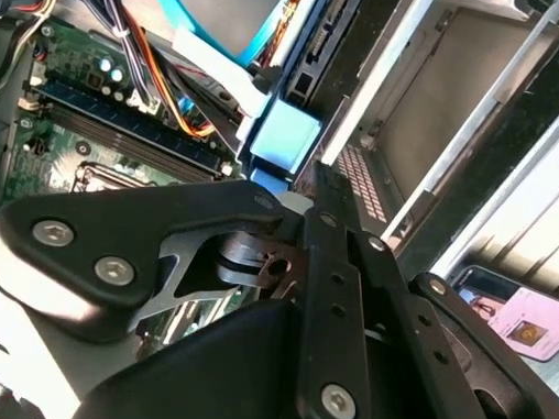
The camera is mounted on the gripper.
Query: Compared with the dark phone located at [519, 322], is the disk located at [288, 135] farther from the camera? Reply YES or NO.
Result: NO
Query: What's the camera's distance to the point at [14, 339] in cm? Roughly is fine. Spell it out.
Result: seven centimetres
Query: How far off is the point at [395, 399] from whoever took this picture in cm? Roughly is fine. Spell it out.
Result: eight centimetres
Query: The point at [355, 166] closer than the point at [36, 231]? Reply YES or NO.
Result: NO
Query: The point at [311, 51] vs the point at [29, 43], which is nearer the lens?
Result: the point at [311, 51]
Query: Along the viewing direction, how far away is the point at [176, 282] in cm? Roughly is fine. Spell it out.
Result: ten centimetres
